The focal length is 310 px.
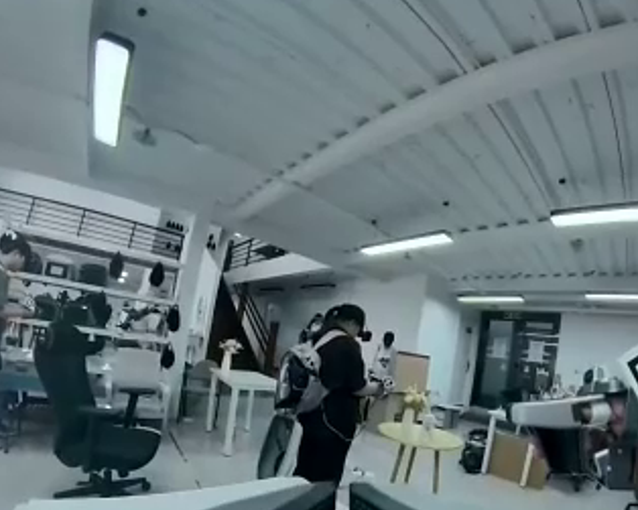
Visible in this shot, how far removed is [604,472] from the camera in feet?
0.628

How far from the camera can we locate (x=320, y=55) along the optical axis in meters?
1.802

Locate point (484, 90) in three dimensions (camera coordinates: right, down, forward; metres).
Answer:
(0.900, -0.973, 1.588)

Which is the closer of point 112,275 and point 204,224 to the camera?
point 112,275

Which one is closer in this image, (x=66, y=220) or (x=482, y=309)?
(x=482, y=309)

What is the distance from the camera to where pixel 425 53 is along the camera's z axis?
1.629m

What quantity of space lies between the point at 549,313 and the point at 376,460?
347.0cm

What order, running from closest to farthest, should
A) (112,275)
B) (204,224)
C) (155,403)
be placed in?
(155,403) < (112,275) < (204,224)

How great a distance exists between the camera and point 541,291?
405.9 centimetres

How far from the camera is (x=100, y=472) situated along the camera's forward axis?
4.530 feet

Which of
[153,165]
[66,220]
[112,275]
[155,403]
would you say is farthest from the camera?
[66,220]

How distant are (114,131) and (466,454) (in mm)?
4480

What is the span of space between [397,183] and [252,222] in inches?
83.80

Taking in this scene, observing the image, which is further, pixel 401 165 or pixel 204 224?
pixel 204 224

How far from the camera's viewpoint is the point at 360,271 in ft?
15.763

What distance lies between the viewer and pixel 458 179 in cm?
271.6

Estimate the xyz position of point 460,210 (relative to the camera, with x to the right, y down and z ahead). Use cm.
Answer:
(150.5, -52.9, 320.1)

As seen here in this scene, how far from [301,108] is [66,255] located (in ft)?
8.821

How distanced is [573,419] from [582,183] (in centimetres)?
286.0

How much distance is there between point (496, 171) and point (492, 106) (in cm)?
76.6

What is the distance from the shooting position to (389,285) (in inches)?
187.21

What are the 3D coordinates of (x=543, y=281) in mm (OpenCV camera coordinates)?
(3450, 254, 4104)

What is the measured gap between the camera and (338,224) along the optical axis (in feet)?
13.777
